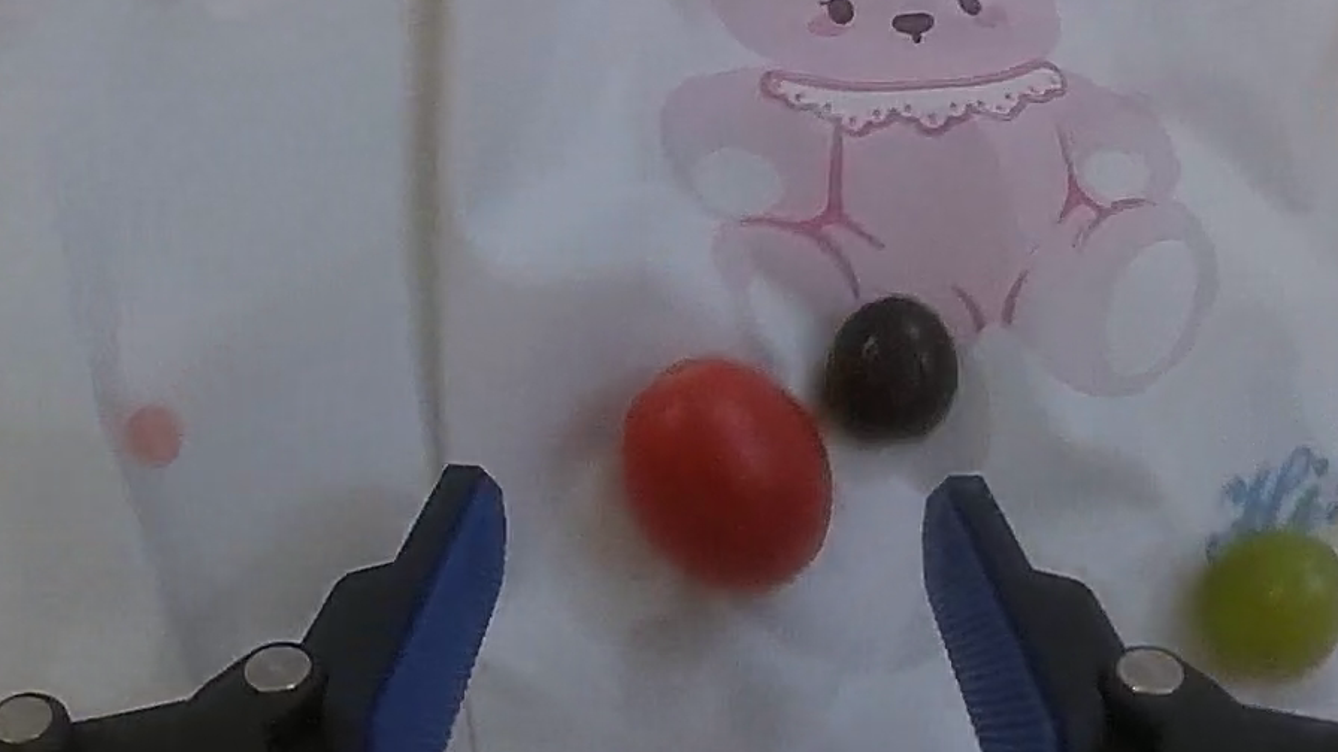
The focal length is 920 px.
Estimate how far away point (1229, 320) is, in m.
0.17
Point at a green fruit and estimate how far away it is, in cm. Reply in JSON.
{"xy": [1270, 603], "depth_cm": 13.8}
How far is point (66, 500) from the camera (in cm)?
12.0
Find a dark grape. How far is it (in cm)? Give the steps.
Location: (889, 372)
Edges: (887, 297), (887, 443)
Size in the image = 443 - 297 = 146 px
True size ≈ 2.5 cm
Distance from the camera = focal length * true size / size in the image = 920 * 2.5 / 146 = 15.8 cm
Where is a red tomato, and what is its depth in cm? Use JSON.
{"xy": [724, 469], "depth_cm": 13.1}
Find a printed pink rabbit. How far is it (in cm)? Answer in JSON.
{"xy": [901, 48], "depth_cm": 17.8}
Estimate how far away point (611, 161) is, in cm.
16.0
